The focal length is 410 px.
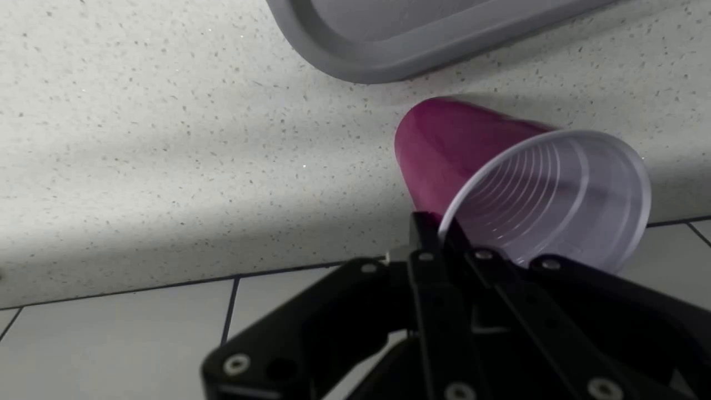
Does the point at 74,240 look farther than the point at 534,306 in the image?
Yes

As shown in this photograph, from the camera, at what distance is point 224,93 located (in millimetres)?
262

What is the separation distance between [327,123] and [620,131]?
0.707 ft

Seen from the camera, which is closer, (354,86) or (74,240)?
(354,86)

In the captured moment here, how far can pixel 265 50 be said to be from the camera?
0.246 meters

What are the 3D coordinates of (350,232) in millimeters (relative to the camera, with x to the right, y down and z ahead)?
(-8, 32, 346)

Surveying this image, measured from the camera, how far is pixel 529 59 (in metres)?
0.261

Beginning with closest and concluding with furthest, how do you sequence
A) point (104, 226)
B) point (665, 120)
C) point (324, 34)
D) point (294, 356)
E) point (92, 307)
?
point (294, 356), point (324, 34), point (665, 120), point (104, 226), point (92, 307)

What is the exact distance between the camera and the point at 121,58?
24.4 centimetres

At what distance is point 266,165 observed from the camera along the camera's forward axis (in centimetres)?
29.8

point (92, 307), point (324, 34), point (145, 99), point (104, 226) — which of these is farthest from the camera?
point (92, 307)

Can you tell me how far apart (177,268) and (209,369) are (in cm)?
30.9

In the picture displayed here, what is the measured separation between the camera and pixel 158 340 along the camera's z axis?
0.336 m

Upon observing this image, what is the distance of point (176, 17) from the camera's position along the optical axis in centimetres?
23.2

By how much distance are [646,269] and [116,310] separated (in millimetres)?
455

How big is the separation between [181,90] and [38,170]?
12.9 centimetres

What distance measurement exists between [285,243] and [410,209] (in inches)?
4.37

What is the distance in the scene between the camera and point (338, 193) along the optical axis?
31.9 centimetres

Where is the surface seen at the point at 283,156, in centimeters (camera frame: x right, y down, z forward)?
(-5.5, -2.8, 29.4)

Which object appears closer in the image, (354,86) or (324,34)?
(324,34)

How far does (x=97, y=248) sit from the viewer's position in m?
0.339

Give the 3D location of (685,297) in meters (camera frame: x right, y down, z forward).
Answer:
(0.249, 0.078, 0.310)

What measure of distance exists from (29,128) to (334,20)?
21.4 centimetres
